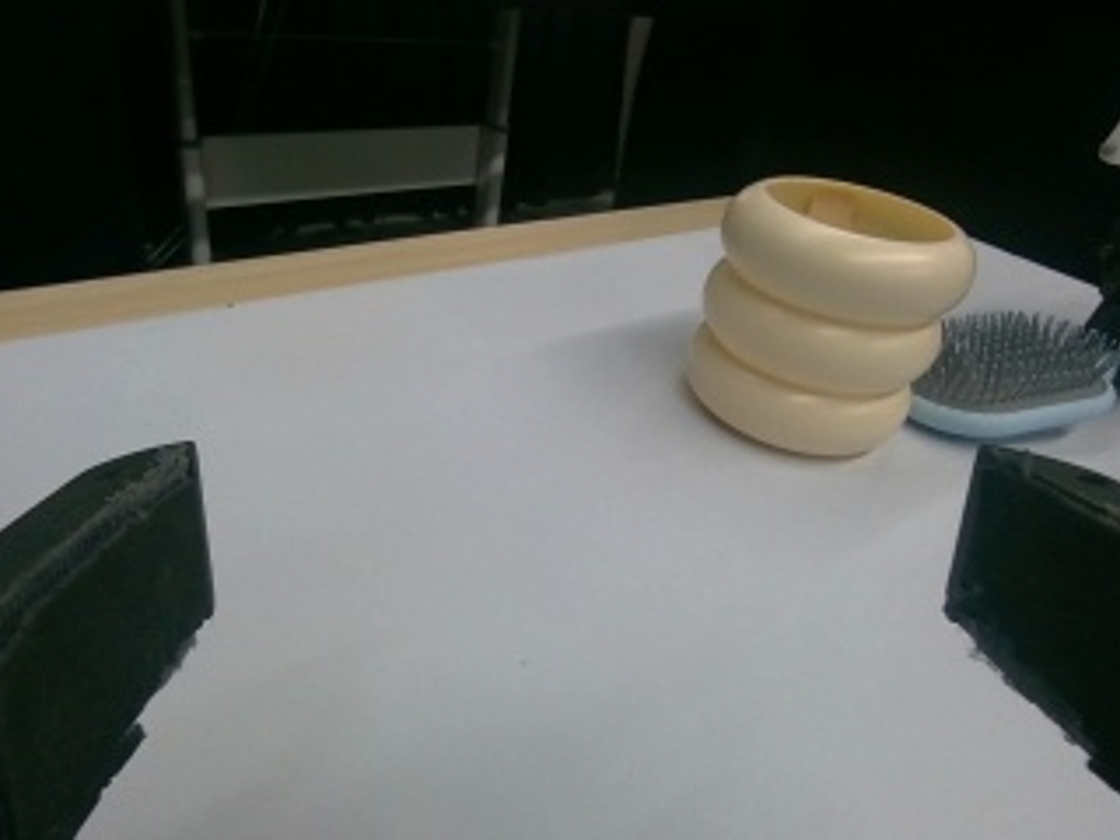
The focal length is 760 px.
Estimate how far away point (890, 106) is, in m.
1.312
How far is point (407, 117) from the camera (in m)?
1.866
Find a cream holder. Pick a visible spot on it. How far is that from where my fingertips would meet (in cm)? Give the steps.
Where the fingertips would meet: pixel (575, 470), depth: about 11.4 cm
Cream holder: pixel (841, 271), depth: about 28.6 cm
Forward = object depth - fingertip depth = 28.6 - 11.4 = 17.2 cm
Right of the fingertips: about 11.5 cm
Down from the fingertips: about -6.4 cm
Total distance = sqrt(forward^2 + right^2 + down^2) = sqrt(17.2^2 + 11.5^2 + (-6.4)^2) = 21.7 cm
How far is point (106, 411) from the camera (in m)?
0.303
